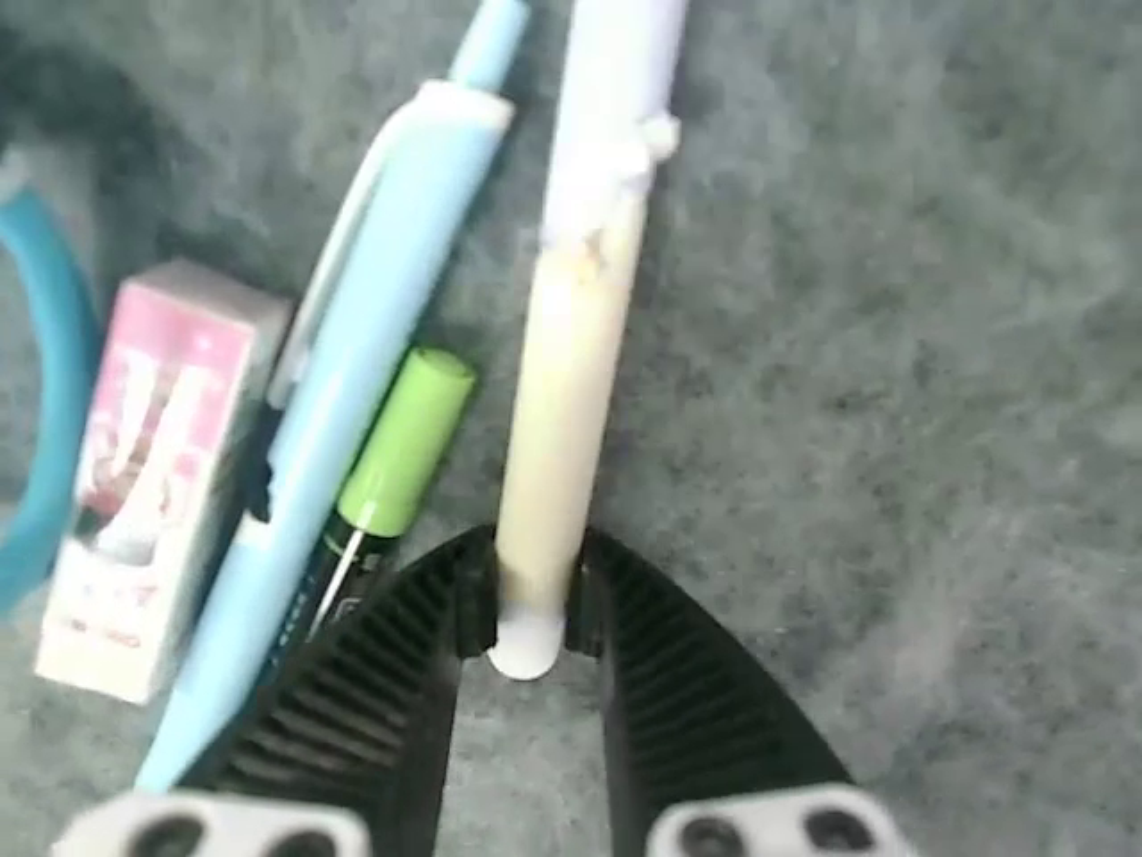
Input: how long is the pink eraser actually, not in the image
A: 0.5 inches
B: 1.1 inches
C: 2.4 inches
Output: C: 2.4 inches
